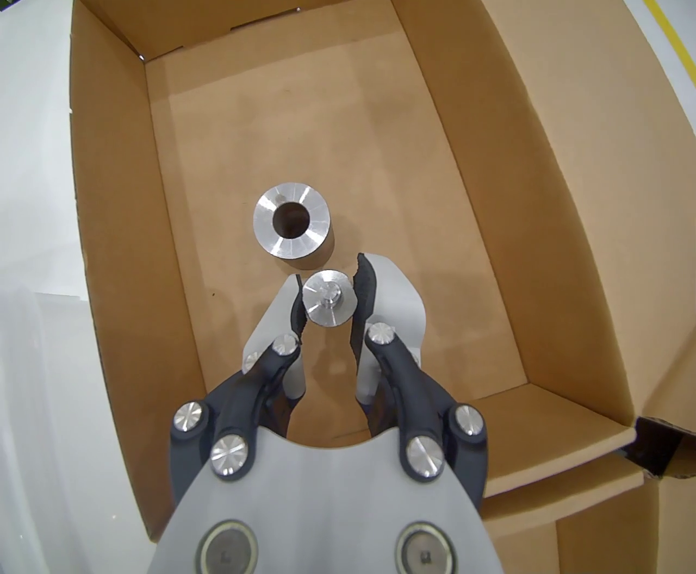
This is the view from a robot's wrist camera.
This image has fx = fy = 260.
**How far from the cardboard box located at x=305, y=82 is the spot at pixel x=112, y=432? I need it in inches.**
11.2

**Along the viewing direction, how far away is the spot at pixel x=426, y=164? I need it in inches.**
6.9

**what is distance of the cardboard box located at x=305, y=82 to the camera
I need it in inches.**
7.3

